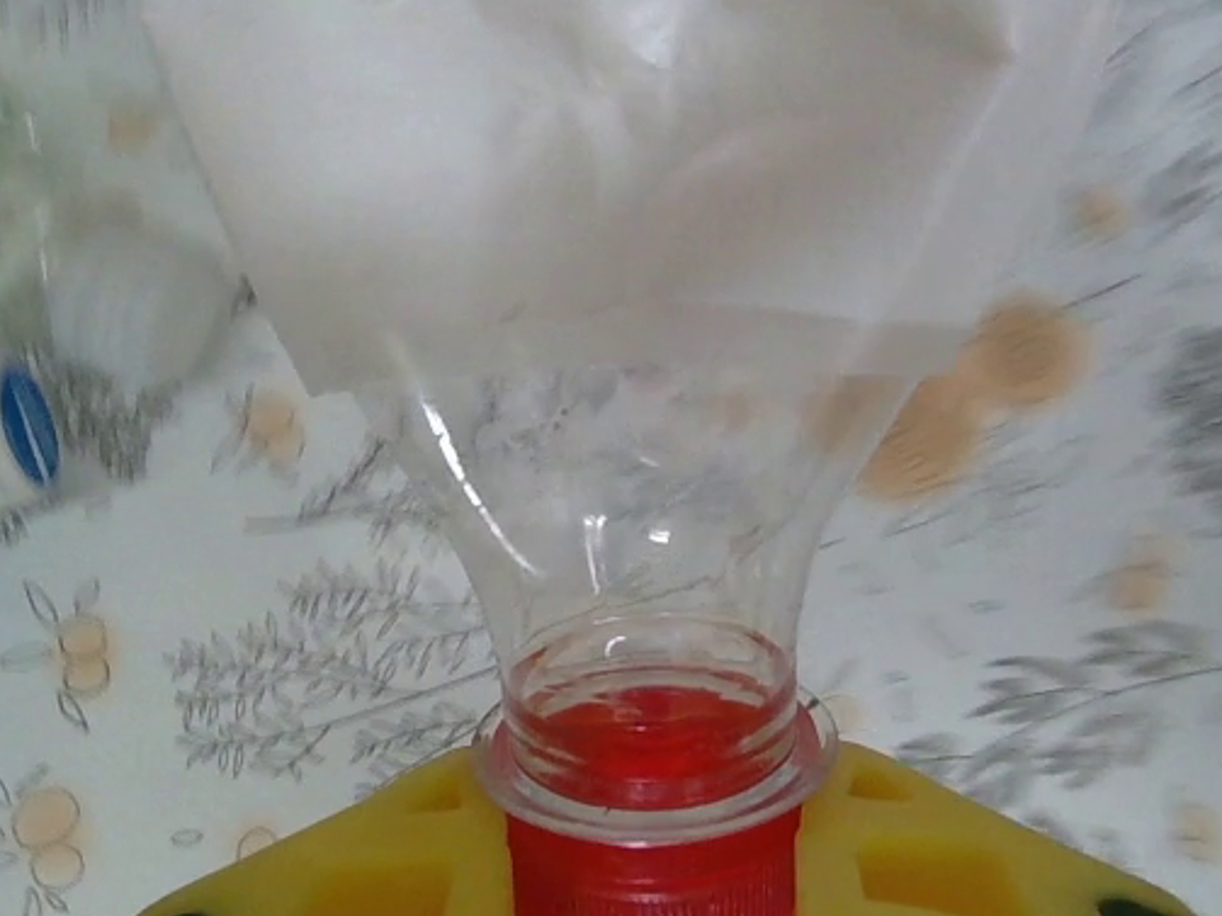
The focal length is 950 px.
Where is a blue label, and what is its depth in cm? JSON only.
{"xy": [25, 406], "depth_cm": 17.6}
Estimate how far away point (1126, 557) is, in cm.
24.7
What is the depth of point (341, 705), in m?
0.209
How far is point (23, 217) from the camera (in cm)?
21.6
